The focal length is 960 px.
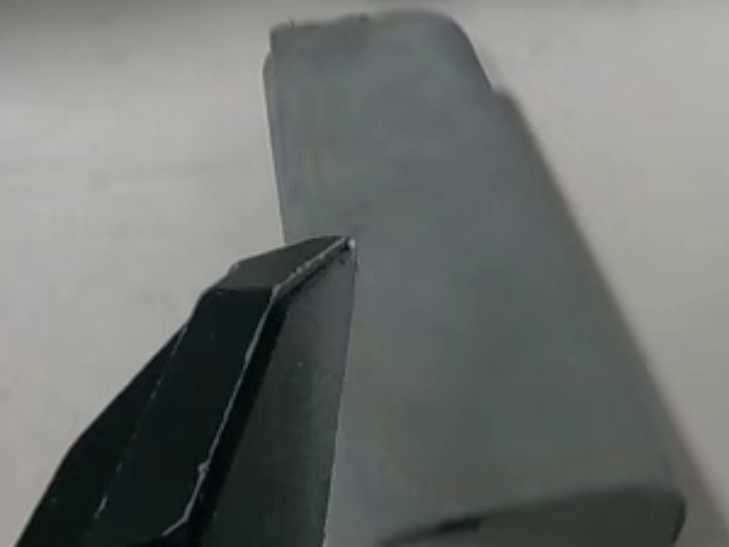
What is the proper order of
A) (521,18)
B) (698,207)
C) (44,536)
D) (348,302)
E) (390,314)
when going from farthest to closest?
(521,18), (698,207), (390,314), (348,302), (44,536)

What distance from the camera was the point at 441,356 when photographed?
17.5 centimetres

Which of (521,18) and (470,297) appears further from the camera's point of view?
(521,18)

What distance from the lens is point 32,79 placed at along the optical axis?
0.940 feet

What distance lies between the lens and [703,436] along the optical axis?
0.610 feet

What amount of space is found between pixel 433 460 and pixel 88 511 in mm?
98

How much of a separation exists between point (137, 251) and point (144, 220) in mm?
11

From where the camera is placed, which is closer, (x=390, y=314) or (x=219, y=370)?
(x=219, y=370)

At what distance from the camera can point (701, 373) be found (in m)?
0.197

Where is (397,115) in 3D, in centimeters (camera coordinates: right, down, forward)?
(0.8, -3.8, 22.8)

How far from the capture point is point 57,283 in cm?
22.9

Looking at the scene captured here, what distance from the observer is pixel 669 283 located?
0.215m

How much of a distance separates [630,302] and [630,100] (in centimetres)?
7.7

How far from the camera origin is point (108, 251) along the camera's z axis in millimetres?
235

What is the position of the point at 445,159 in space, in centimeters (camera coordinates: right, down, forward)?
(1.8, -2.6, 21.6)

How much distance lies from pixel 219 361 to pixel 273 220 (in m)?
0.167

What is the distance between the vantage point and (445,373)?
0.172 meters

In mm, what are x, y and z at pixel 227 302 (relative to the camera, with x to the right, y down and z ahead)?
(-11, 2, 81)

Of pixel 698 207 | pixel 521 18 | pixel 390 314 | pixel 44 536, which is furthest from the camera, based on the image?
pixel 521 18

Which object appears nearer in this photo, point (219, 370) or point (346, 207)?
point (219, 370)

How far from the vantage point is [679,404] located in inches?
7.54
